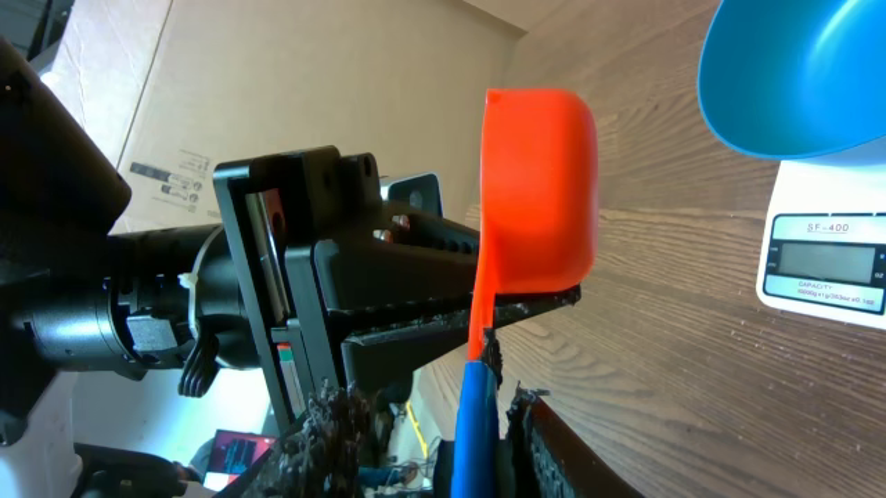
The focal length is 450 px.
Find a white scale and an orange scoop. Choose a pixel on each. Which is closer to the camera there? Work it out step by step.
White scale: at (823, 253), depth ≈ 27.3 cm
Orange scoop: at (540, 132), depth ≈ 11.1 cm
Depths: 11.1 < 27.3
Answer: orange scoop
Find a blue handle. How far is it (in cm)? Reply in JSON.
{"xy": [478, 410], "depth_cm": 7.5}
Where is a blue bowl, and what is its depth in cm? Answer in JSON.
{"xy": [792, 71], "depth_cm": 28.8}
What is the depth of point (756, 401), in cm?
30.4
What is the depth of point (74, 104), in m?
0.818
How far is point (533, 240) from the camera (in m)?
0.112
